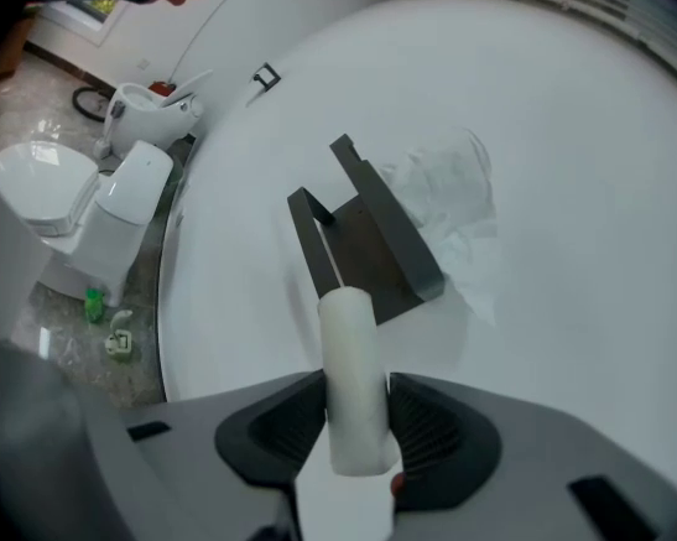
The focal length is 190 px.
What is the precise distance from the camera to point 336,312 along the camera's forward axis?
116 millimetres

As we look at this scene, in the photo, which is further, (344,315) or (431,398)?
(344,315)

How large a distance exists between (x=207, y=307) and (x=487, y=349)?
52.3 centimetres

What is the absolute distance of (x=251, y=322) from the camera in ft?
0.980

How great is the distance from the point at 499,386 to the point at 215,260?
553 millimetres

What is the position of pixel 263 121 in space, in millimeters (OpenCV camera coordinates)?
(-261, -495, 519)

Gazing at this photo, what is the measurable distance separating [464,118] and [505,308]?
0.837ft

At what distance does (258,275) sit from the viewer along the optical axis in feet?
1.033

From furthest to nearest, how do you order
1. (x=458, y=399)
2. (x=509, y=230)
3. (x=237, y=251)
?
1. (x=237, y=251)
2. (x=509, y=230)
3. (x=458, y=399)

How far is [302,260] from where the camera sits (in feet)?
0.873

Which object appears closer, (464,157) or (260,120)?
(464,157)

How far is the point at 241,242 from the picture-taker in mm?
369

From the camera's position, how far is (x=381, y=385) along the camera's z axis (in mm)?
101

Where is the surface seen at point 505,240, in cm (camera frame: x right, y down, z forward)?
(15.9, -3.1, 13.8)

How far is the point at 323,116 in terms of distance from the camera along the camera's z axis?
0.340m

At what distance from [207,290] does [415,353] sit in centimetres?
47.4

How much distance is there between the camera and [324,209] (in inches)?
9.21

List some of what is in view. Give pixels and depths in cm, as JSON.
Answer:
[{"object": "tube", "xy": [354, 376], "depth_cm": 10.1}, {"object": "holder", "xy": [370, 233], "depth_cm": 22.1}]
